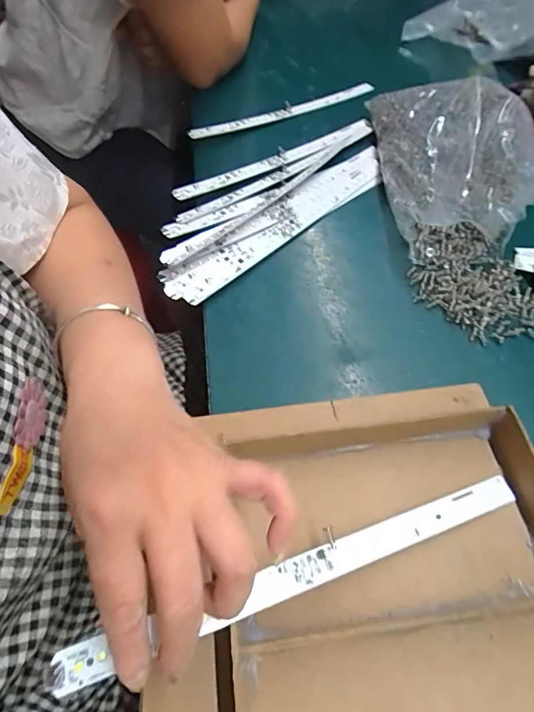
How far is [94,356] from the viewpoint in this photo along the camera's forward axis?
246 millimetres

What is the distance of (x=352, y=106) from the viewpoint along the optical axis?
550 millimetres

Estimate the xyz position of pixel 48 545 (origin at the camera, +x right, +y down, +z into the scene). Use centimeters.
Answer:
(-12.4, 10.7, 24.1)

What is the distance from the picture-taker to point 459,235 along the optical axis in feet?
1.36

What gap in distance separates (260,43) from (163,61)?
179mm

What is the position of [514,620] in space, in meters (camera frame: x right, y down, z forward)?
(0.145, 0.154, 0.250)

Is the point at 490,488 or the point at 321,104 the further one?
the point at 321,104

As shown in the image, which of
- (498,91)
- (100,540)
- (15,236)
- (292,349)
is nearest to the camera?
(100,540)

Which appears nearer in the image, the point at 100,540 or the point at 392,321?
the point at 100,540

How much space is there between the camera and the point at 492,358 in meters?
0.35

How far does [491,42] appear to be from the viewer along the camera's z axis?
61.0cm

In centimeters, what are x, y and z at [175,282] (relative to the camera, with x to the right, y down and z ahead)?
(-8.3, -6.8, 37.7)

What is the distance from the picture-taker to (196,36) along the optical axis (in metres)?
0.50

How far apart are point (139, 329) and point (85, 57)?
1.676 feet

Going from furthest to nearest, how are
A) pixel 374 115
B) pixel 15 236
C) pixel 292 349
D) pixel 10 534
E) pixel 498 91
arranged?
pixel 374 115
pixel 498 91
pixel 292 349
pixel 15 236
pixel 10 534

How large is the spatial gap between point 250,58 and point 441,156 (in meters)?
0.39

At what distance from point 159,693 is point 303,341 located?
0.833 feet

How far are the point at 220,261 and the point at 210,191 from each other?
0.11 metres

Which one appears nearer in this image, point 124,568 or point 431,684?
point 124,568

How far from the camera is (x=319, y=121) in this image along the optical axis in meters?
0.54

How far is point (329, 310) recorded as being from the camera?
381mm

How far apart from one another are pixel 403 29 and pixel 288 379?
0.66m

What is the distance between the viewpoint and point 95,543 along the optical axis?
173 mm
